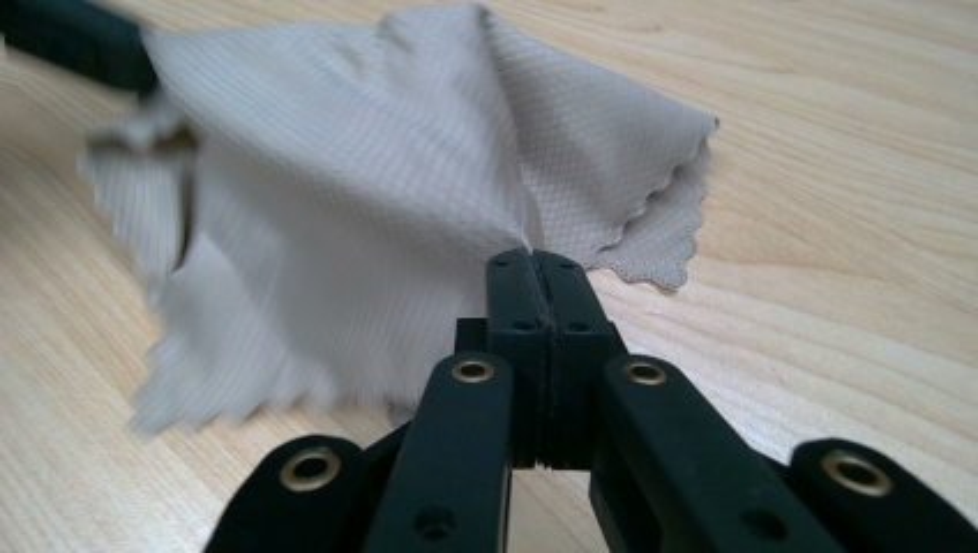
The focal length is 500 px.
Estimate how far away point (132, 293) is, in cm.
17.5
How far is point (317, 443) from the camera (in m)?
0.061
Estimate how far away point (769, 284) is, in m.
0.166
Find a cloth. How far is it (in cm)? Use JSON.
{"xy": [347, 208], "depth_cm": 12.4}
